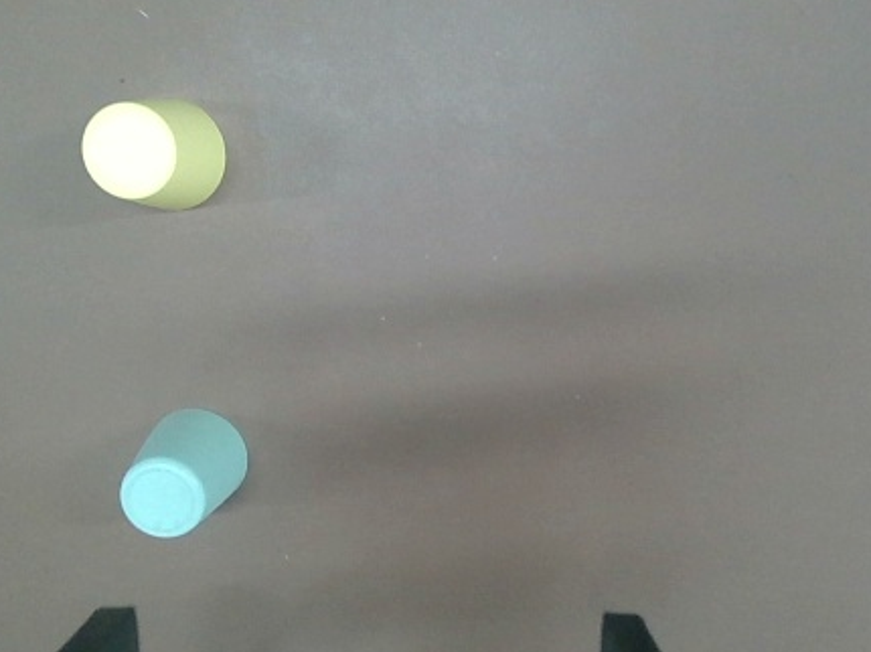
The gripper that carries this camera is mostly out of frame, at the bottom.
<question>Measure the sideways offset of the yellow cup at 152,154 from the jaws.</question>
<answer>0.151 m left</answer>
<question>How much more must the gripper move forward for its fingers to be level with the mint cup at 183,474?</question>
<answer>0.330 m</answer>
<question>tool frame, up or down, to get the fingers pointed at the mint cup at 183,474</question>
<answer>down</answer>
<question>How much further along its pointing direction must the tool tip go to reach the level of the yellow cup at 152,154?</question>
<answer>0.320 m</answer>
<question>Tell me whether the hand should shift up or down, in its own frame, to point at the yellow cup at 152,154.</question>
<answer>up</answer>
